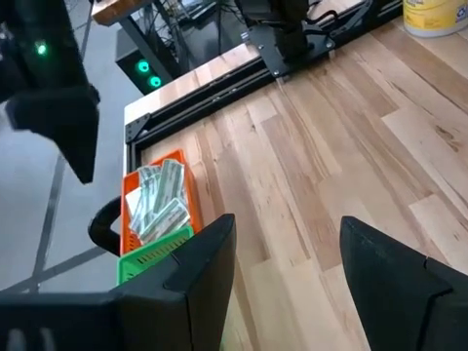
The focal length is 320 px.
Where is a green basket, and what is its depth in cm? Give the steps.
Location: (143, 257)
Opposite edges: (118, 272), (192, 229)
Size in pixels = √((192 - 118)² + (272 - 229)²) = 86 px
True size ≈ 11.3 cm
Distance = focal length · true size / size in pixels = 320 · 11.3 / 86 = 42.0 cm
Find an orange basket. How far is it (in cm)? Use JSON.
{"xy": [131, 243], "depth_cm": 44.0}
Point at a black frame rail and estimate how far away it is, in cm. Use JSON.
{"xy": [143, 136], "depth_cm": 62.4}
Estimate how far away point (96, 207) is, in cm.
193.1
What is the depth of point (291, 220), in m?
0.423
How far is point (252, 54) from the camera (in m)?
0.676
